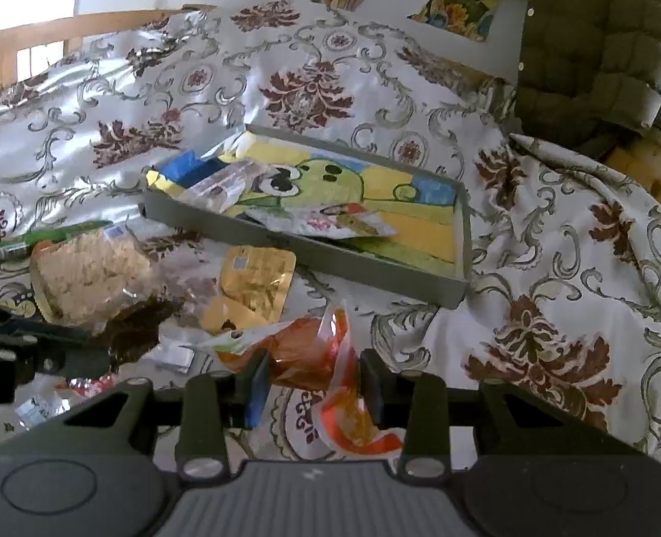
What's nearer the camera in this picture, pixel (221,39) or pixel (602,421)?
Pixel (602,421), by the look of it.

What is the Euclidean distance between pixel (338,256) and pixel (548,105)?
Approximately 607 millimetres.

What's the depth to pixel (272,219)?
That's 370 millimetres.

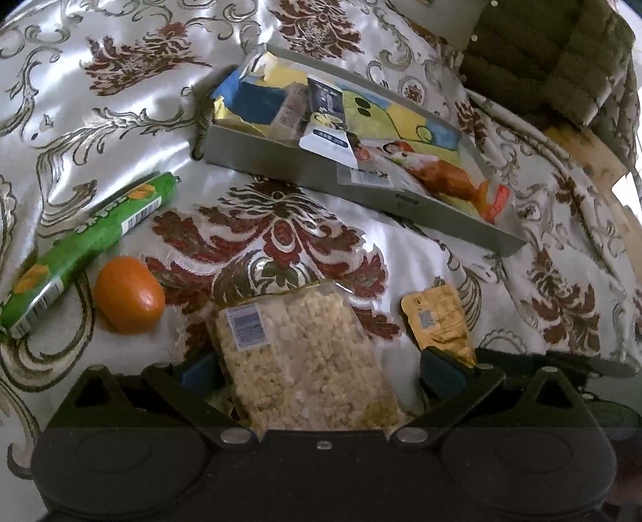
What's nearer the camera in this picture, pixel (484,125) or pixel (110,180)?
Pixel (110,180), by the look of it.

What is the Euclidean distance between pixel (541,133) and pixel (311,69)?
Approximately 491 millimetres.

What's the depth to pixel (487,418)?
That's 60 millimetres.

